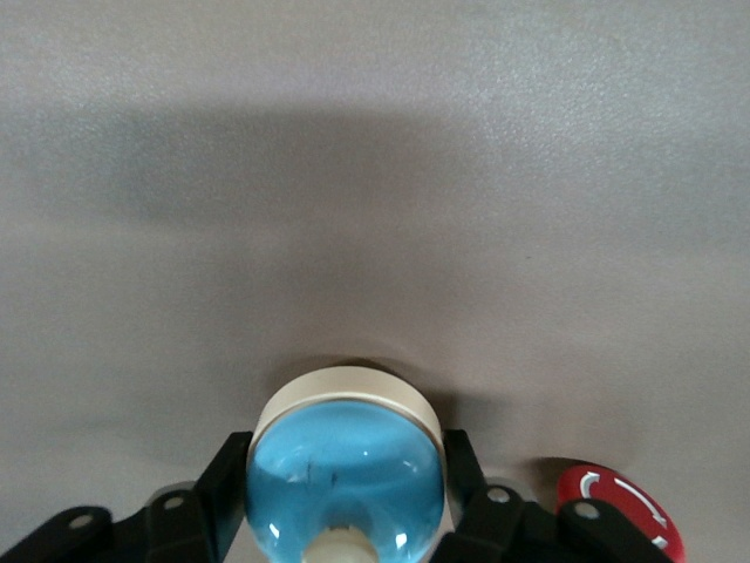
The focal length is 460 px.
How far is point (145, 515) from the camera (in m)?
0.107
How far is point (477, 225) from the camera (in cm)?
13.6
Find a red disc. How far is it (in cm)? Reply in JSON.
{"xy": [626, 497], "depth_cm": 14.7}
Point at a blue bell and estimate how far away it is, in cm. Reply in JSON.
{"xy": [347, 463], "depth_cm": 11.8}
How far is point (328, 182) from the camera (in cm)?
13.4
